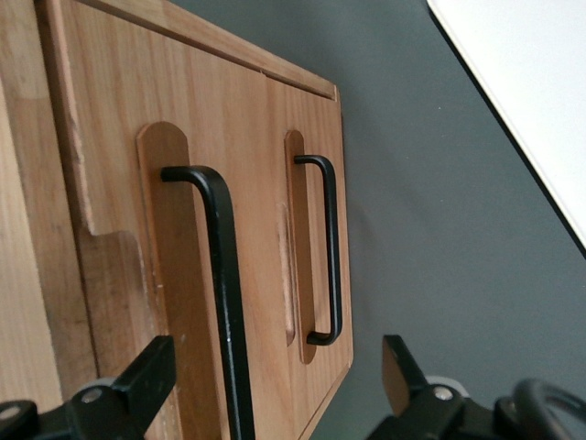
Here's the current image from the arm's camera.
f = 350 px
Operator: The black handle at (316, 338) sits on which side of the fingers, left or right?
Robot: right
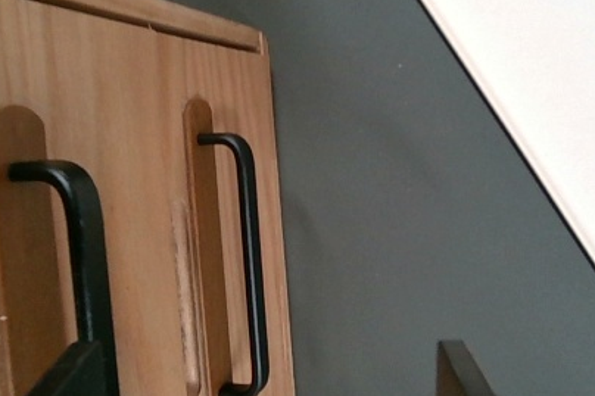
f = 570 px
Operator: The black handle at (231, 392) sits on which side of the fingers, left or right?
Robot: left
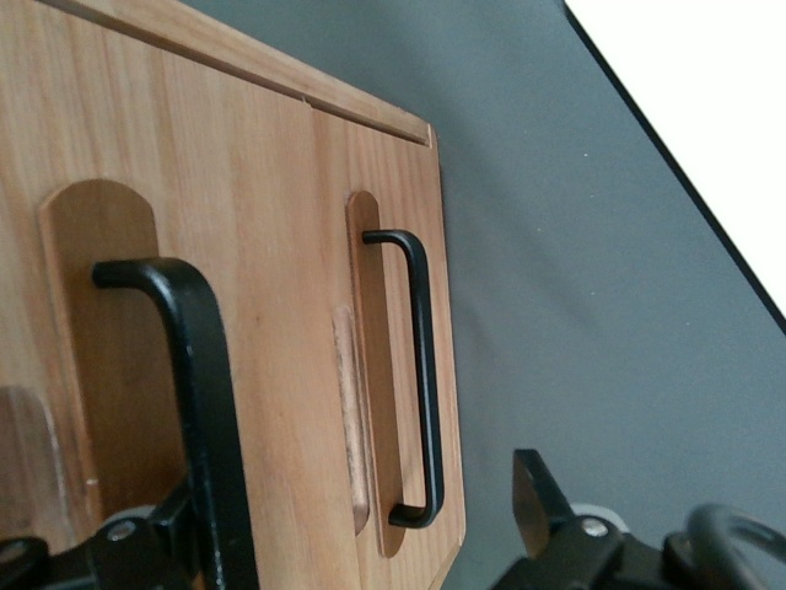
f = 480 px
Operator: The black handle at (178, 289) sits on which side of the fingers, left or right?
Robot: left
